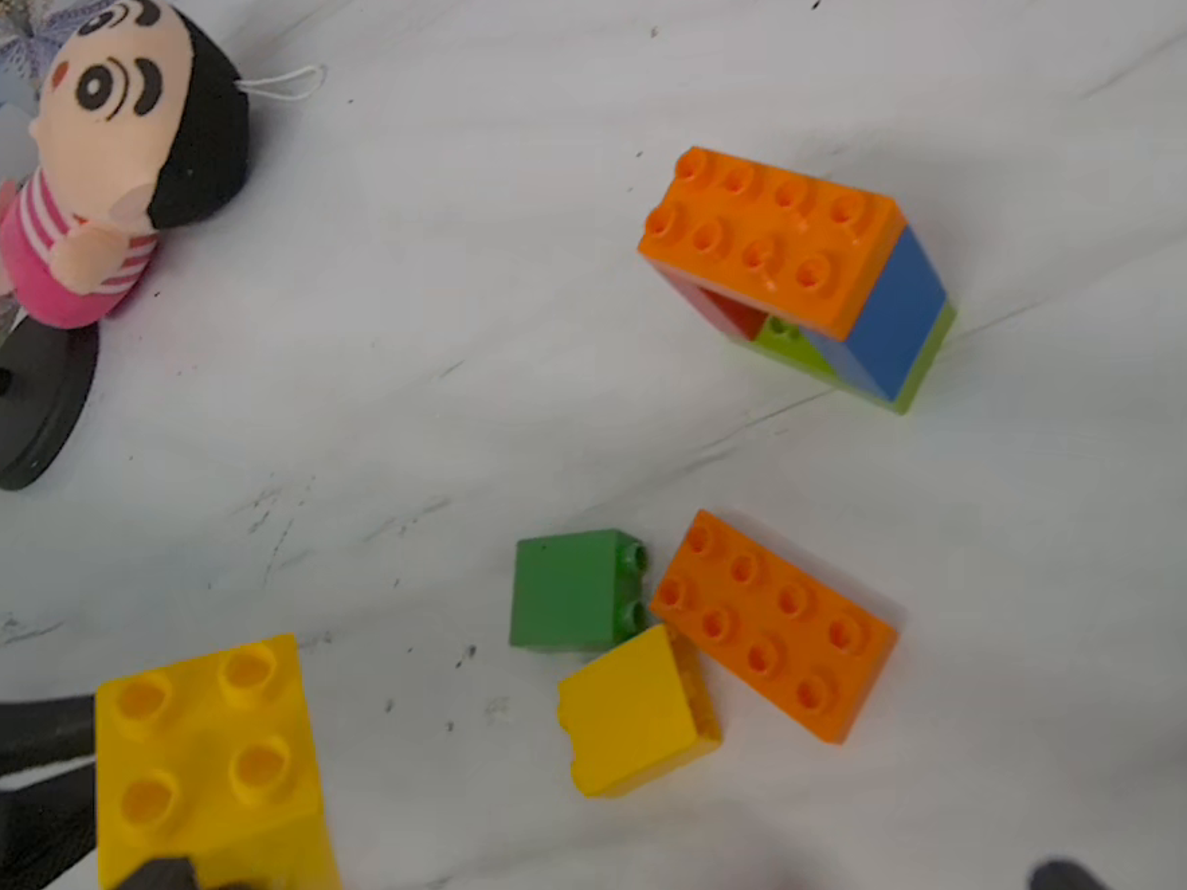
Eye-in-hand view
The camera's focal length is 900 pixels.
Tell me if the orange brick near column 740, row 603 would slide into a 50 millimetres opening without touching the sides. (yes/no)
yes
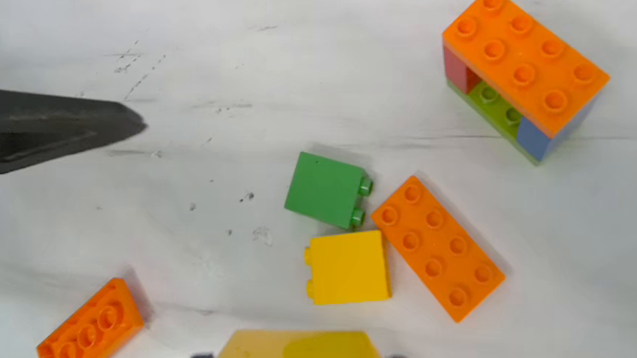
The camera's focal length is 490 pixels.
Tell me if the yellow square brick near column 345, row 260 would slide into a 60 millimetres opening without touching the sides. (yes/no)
yes
